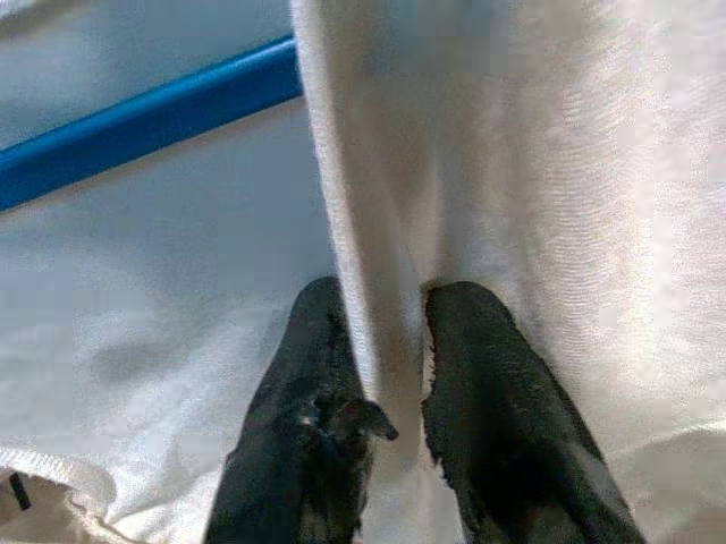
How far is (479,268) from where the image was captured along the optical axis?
88mm
